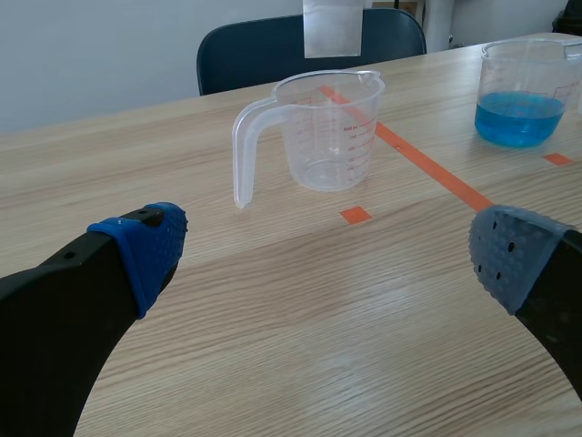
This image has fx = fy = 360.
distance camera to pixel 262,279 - 25.4 cm
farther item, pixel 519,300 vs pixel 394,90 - pixel 394,90
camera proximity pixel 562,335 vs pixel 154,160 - pixel 562,335
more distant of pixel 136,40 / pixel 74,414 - pixel 136,40
